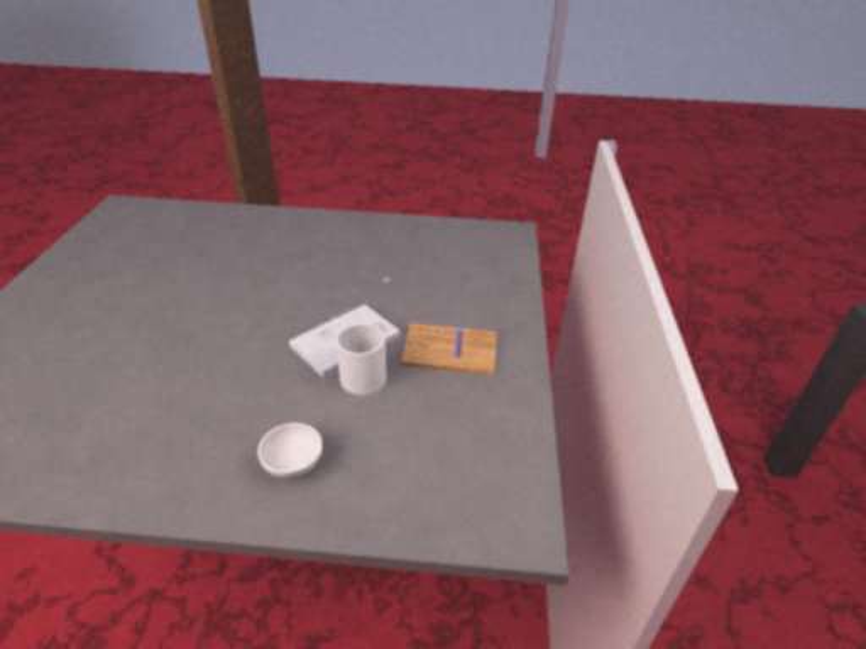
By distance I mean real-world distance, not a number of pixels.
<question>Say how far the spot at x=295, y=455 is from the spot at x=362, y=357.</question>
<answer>188 mm</answer>
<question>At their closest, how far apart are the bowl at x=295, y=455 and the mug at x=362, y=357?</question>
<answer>122 mm</answer>
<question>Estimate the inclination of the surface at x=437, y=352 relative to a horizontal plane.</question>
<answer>0 deg</answer>
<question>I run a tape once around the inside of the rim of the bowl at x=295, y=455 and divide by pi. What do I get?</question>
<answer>89 mm</answer>
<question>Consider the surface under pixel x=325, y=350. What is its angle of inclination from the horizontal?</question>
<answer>0 deg</answer>
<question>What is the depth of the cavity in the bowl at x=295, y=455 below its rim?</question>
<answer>31 mm</answer>
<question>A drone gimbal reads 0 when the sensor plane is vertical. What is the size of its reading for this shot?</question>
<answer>39 deg</answer>
